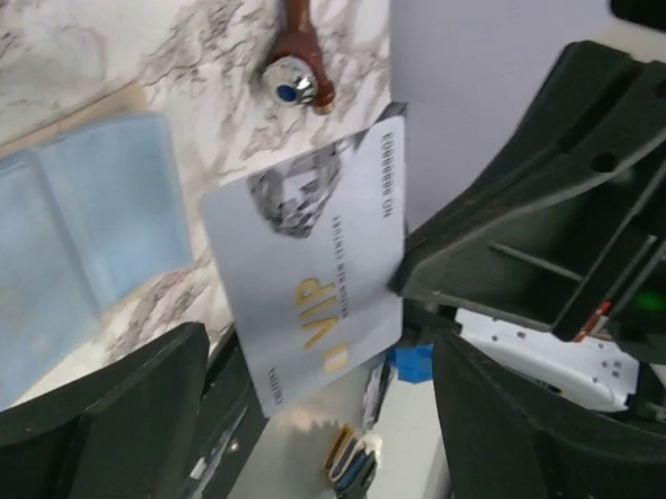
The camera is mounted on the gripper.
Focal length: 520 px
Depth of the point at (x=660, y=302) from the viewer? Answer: Roughly 0.271 m.
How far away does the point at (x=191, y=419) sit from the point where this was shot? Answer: Roughly 0.133 m.
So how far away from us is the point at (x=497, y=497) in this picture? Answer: Roughly 0.085 m.
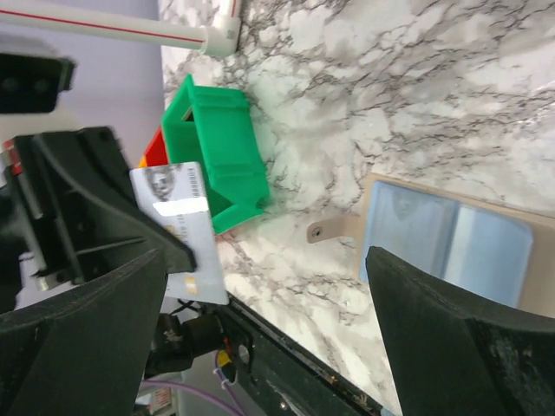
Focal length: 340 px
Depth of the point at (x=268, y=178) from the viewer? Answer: Roughly 0.431 m.
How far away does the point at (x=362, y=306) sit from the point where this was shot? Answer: Roughly 0.328 m.
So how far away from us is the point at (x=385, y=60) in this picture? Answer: Roughly 0.273 m.
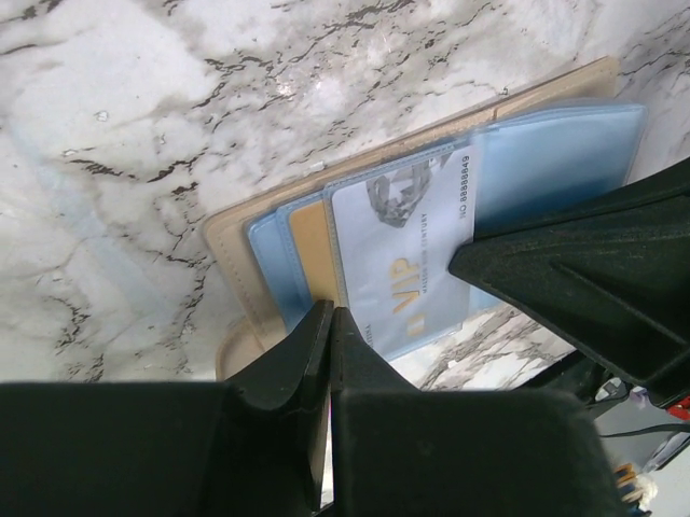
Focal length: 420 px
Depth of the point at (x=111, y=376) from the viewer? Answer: Roughly 0.139 m.
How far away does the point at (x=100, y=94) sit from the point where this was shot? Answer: Roughly 0.095 m.
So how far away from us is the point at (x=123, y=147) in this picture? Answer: Roughly 0.103 m.
